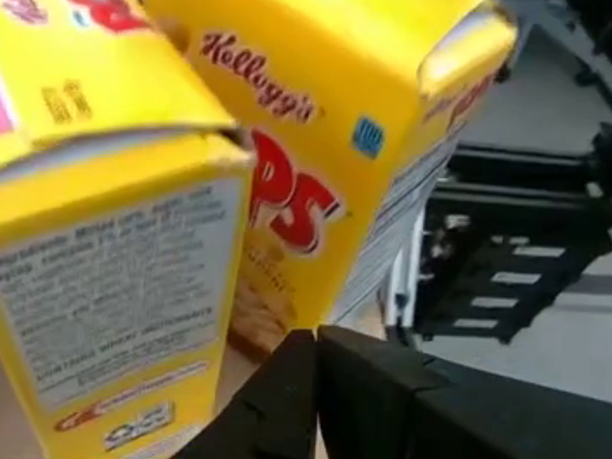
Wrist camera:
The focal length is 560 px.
What's the distance to the surface at [184, 333] from the camera position?
1. 4.9cm
2. 10.5cm
Answer: 2. 10.5cm
For the surface at [389, 54] and the surface at [496, 222], whose distance to the camera is larger?
1. the surface at [389, 54]
2. the surface at [496, 222]
Answer: 2. the surface at [496, 222]
i need the depth for the surface at [23, 439]
1. 29.9cm
2. 15.8cm
3. 56.8cm
Answer: 2. 15.8cm
